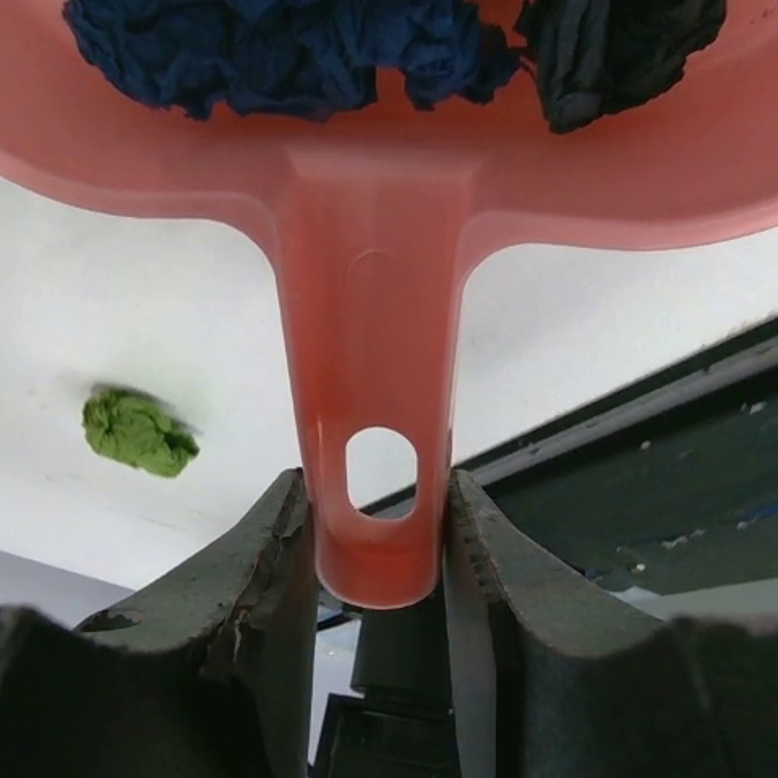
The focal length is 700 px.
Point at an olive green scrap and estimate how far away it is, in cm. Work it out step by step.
Position in the image: (138, 431)
Endpoints: (83, 410), (199, 452)
Apparent size = √((199 - 83)² + (452 - 410)²) = 123 px
Real size ≈ 4.5 cm
Depth = focal length · real size / apparent size = 700 · 4.5 / 123 = 25.6 cm
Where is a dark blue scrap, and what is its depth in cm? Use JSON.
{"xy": [279, 49], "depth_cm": 9.0}
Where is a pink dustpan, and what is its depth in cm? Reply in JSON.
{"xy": [368, 276], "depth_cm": 10.5}
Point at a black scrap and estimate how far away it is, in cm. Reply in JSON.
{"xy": [619, 49], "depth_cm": 8.8}
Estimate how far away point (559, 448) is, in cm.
25.0
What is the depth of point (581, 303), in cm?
17.3
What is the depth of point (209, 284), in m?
0.191
